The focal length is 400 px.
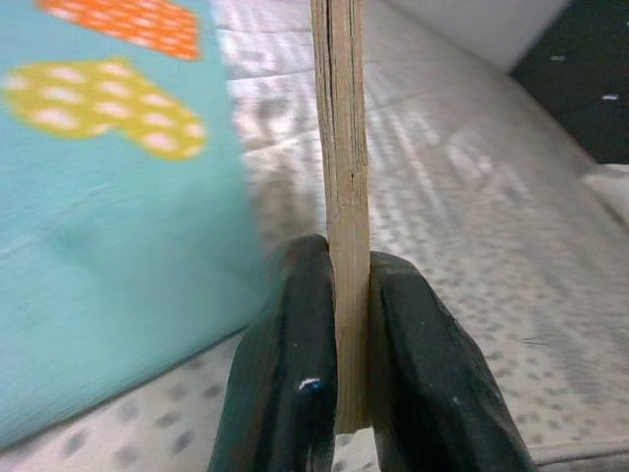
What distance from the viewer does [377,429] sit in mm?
71

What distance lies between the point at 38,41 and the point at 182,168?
0.492 feet

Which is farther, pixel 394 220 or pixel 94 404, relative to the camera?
pixel 394 220

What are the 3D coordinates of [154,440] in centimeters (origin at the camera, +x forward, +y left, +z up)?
(15.3, 6.4, -7.8)

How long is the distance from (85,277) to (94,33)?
260mm

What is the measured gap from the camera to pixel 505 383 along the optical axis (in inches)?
11.99

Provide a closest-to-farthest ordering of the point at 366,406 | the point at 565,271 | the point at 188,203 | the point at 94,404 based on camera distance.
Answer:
1. the point at 366,406
2. the point at 94,404
3. the point at 188,203
4. the point at 565,271

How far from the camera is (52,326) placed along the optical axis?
0.162 metres

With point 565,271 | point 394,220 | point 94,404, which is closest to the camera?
point 94,404

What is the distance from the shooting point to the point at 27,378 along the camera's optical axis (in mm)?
147

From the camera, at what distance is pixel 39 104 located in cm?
25.0

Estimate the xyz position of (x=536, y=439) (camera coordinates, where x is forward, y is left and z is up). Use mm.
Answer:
(283, -154, -144)

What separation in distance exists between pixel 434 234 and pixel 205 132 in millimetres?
239

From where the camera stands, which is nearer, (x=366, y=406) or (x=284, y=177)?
(x=366, y=406)

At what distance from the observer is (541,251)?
522 millimetres

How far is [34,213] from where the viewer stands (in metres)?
0.196

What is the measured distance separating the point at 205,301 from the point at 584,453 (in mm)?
305

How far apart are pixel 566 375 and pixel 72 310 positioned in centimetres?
38.7

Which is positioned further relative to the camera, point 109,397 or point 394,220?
point 394,220

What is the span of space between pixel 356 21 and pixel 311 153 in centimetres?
30.3

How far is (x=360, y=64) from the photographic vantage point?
0.089 meters

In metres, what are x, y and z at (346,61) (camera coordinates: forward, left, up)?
(0.088, -0.006, 0.039)

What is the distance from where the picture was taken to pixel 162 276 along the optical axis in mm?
201
